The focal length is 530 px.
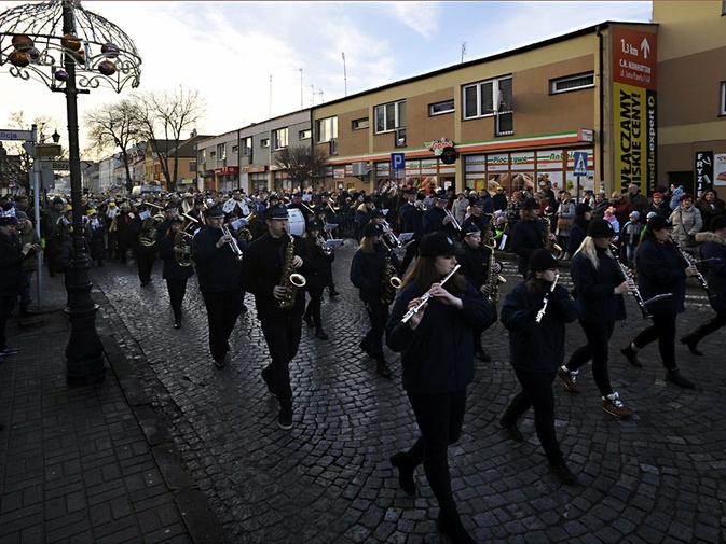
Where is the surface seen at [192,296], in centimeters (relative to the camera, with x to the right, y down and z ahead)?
(-371, 54, 1164)

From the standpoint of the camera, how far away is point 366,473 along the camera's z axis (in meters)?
4.33

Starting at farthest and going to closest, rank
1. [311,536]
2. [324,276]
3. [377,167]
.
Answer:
[377,167]
[324,276]
[311,536]

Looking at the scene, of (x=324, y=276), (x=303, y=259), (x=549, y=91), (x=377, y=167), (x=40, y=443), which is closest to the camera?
(x=40, y=443)

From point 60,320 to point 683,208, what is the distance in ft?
43.4

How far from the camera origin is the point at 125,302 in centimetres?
1147

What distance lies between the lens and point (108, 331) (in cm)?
904

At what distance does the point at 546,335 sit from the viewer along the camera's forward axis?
13.6 ft

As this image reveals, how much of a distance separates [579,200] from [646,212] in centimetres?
275

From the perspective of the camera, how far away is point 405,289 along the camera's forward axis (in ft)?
12.3

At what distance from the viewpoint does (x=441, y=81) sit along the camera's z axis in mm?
27033

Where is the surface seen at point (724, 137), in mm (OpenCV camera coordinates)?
(11879, -4433, 17365)

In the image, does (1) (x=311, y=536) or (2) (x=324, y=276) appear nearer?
(1) (x=311, y=536)

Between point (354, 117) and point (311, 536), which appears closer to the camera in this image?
point (311, 536)

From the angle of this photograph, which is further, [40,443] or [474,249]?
[474,249]

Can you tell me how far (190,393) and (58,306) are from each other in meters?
6.40

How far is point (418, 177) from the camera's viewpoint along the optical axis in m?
29.2

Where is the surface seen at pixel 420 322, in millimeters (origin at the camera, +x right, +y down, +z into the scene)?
(377, 333, 3502)

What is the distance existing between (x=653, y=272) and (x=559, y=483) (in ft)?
10.0

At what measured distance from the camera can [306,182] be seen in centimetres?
3861

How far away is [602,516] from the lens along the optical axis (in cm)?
367

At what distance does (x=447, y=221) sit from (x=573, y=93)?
1321 cm

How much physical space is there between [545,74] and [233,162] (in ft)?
130
